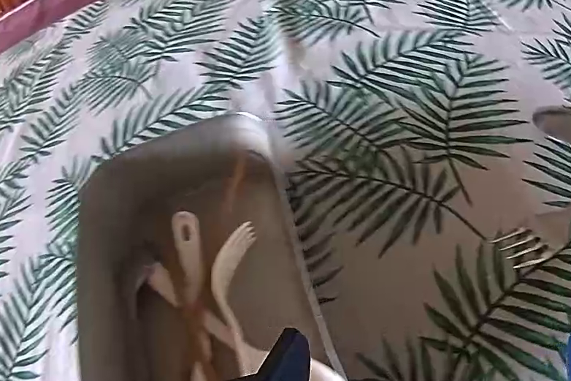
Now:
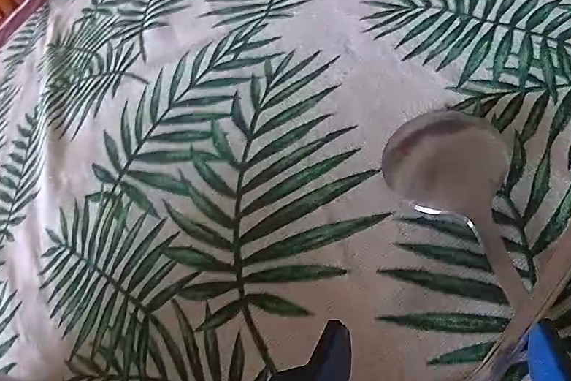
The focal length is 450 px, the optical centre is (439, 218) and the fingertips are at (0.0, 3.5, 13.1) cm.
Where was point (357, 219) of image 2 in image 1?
[515, 138]
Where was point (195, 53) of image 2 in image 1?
[414, 32]
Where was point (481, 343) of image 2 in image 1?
[568, 201]
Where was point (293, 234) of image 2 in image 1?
[480, 135]
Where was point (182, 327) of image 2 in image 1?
[405, 159]
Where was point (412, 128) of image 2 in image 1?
[547, 109]
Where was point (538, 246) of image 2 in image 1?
out of view
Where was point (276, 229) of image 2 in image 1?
[471, 131]
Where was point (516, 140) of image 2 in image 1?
out of view
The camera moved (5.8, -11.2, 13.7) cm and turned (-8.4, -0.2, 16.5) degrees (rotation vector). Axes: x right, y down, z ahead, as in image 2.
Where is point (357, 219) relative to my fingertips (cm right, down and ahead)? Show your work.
In image 1: (515, 138)
Lens distortion: small
Corrected for the turn = (515, 138) rotated by (8.4, 0.2, -16.5) degrees = (483, 49)
Disparity in y = 49 - 219 = -170 px
Pixels from centre = 49 - 218 = -169 px
Depth = (focal length * move down - pixels from centre * move ahead) / disparity = (450 * (-11.2) - (-169) * 13.7) / (-170) = (-5040 - (-2315.3)) / (-170) = -2724.7 / (-170) = 16.0 cm
Right of the camera = (x - centre x) * depth / focal length = (357 - 439) * 16.0 / 450 = -2.9 cm
Down from the camera = (y - centre y) * depth / focal length = (219 - 218) * 16.0 / 450 = 0.0 cm
Offset = (right, down, depth) - fingertips = (-2.9, 0.0, 16.0) - (0.0, 3.5, 13.1) = (-2.9, -3.5, 2.9) cm
Would the fingertips close on that exact spot? no
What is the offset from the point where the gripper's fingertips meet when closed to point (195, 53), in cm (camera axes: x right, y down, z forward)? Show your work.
In image 1: (414, 32)
Lens distortion: too large to triangulate
Depth by eye ~ 20.2 cm
Right of the camera ~ -13.0 cm
Down from the camera ~ -8.8 cm
Offset = (right, down, depth) - fingertips = (-13.0, -8.8, 20.2) - (0.0, 3.5, 13.1) = (-13.0, -12.3, 7.1) cm
Would the fingertips close on that exact spot? no
